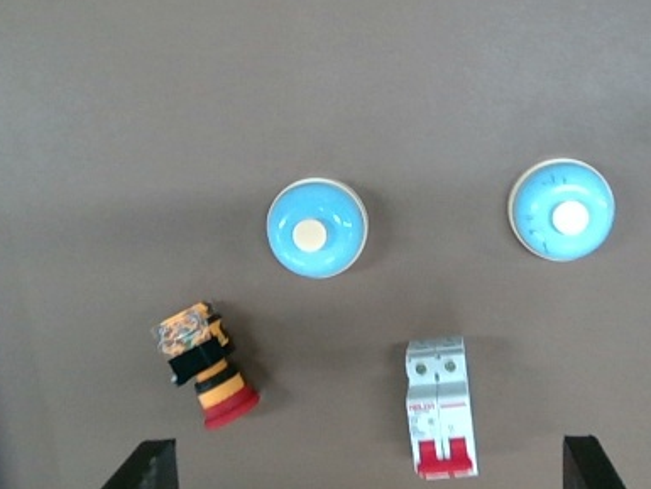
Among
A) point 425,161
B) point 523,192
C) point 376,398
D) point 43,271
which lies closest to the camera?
point 523,192

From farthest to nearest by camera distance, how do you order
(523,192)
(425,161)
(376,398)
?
(376,398)
(425,161)
(523,192)

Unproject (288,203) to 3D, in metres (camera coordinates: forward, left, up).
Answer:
(0.401, 0.022, 0.025)

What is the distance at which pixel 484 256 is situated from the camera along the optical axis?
16.25 inches

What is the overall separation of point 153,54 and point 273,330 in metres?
0.195

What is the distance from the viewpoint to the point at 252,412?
0.459 metres

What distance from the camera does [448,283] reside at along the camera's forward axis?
420mm

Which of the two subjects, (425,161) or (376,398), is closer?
(425,161)

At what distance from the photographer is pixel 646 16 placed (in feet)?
1.209

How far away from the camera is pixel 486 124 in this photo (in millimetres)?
399

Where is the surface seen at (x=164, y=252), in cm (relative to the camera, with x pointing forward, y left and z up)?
(45.3, 10.5, -0.5)

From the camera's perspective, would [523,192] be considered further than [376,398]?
No

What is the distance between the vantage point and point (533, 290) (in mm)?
410

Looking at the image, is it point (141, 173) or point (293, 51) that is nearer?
point (293, 51)

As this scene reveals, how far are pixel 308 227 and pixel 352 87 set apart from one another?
0.314ft

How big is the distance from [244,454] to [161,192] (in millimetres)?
187

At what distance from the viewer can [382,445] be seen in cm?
44.6

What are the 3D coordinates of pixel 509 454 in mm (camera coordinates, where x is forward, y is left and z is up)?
(431, -123, -140)

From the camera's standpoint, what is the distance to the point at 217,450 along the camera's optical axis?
46.9cm

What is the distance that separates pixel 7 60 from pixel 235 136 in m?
0.160

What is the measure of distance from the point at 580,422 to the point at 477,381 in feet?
0.240

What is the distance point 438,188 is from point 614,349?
6.08 inches

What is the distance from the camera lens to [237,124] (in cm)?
42.9
